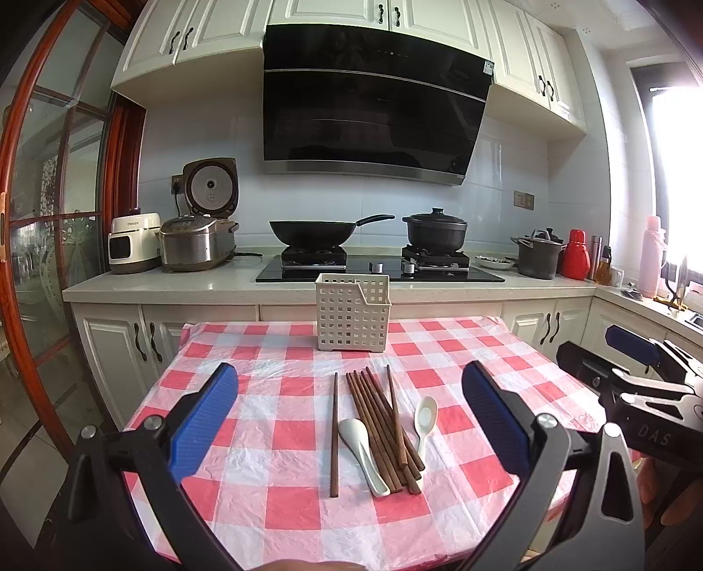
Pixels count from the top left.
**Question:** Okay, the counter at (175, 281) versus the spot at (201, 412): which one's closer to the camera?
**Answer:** The spot at (201, 412) is closer to the camera.

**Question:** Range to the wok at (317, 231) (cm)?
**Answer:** It's roughly 82.4 centimetres from the lens.

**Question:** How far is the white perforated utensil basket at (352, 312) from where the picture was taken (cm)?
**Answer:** 52.9 centimetres.

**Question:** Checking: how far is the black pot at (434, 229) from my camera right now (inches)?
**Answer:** Roughly 35.4 inches from the viewpoint.

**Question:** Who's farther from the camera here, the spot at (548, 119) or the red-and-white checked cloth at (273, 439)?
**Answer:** It would be the spot at (548, 119).

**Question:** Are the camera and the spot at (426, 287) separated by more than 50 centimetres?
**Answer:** yep

